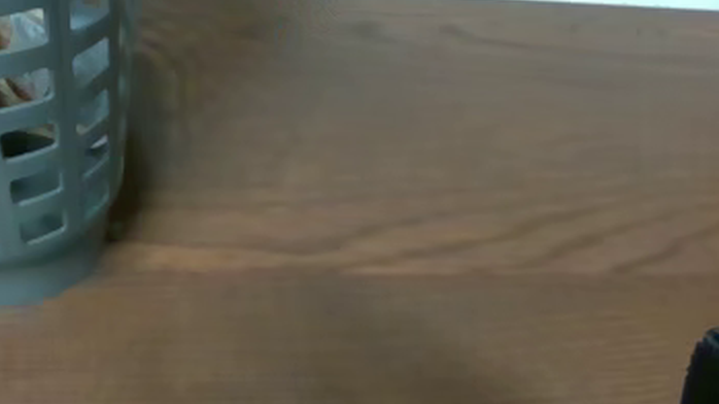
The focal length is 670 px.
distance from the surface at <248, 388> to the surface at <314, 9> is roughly 376 mm
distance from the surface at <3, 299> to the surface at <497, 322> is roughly 225 mm
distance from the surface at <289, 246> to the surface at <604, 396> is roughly 162 mm
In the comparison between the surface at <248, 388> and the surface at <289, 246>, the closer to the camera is the surface at <248, 388>.
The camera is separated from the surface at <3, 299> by 293 mm.
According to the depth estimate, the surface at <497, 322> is 325 mm from the camera.
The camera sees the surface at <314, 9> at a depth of 568 mm.
